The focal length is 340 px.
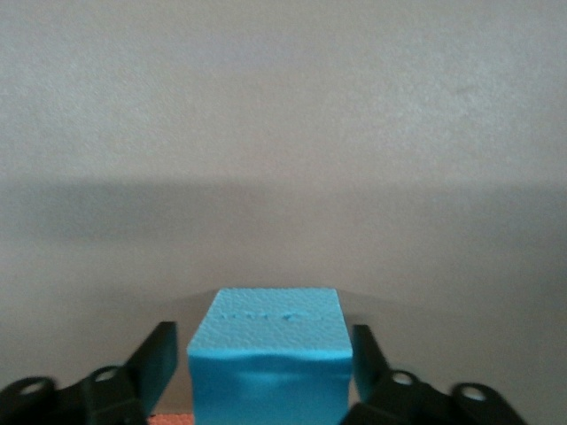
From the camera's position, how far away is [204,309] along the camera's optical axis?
0.179 m

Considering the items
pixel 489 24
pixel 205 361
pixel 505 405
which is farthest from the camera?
pixel 489 24

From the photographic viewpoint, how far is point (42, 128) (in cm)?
16.4

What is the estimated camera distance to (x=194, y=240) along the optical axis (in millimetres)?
172

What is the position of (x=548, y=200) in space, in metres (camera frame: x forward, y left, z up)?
(0.164, -0.127, 0.008)

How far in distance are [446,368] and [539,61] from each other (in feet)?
0.512

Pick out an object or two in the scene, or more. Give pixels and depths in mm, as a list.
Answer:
- light blue block (270, 363): 122 mm

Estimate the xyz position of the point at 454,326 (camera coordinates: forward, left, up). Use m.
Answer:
(0.177, -0.087, -0.057)

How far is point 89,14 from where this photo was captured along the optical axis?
0.508ft

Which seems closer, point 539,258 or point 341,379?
point 341,379

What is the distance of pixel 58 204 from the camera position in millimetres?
171

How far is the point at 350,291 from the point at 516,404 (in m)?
0.111

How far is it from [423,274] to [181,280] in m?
0.123

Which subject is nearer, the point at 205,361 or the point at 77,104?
the point at 205,361

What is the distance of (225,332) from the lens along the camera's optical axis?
13.3 cm

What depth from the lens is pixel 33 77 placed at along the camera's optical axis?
160 millimetres

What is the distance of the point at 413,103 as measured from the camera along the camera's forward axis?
0.518 ft

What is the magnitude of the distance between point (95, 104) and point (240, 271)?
0.348 ft
